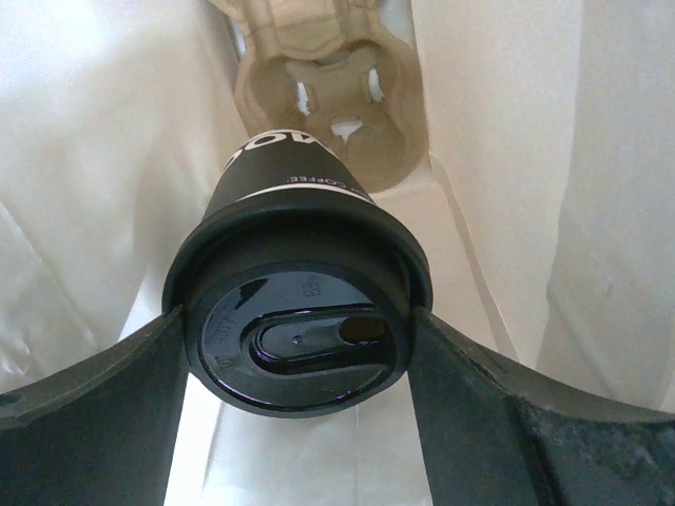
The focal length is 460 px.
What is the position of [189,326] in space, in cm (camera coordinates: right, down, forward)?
(-4.2, 2.1, 12.7)

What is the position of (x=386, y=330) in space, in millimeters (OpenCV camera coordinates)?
(14, 23, 137)

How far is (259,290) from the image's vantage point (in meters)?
0.12

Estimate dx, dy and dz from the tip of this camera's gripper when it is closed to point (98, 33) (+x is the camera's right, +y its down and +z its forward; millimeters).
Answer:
(-110, -134, 77)

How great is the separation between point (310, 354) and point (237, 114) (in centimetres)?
21.2

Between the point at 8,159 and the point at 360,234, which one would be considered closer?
the point at 360,234

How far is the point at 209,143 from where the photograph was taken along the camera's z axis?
291 millimetres

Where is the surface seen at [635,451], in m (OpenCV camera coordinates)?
(0.031, 0.021, 0.050)

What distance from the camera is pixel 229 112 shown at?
0.30 m

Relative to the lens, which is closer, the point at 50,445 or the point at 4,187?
the point at 50,445

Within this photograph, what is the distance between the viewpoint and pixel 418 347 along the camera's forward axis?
5.08 inches

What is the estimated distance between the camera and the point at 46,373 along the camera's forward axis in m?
0.26

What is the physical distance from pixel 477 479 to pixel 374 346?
5.6cm

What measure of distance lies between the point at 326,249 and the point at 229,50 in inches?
8.48

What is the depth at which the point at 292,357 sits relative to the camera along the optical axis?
140mm

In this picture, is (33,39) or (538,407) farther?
(33,39)

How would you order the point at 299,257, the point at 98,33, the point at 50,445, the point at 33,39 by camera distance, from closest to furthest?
the point at 50,445
the point at 299,257
the point at 33,39
the point at 98,33

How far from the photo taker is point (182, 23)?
25.7cm

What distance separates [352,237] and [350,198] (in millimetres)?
12

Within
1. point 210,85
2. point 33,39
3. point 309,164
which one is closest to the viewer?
point 309,164

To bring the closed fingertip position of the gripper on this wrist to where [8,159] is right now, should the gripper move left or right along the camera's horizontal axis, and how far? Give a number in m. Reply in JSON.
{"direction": "left", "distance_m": 0.150}

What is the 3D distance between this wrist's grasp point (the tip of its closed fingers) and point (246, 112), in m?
0.20

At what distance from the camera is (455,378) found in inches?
3.89

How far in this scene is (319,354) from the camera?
0.14 m

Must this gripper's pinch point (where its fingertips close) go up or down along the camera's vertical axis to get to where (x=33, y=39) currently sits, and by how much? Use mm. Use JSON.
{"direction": "up", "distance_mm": 122}

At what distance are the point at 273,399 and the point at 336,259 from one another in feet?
0.18

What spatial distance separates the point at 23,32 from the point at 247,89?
132 millimetres
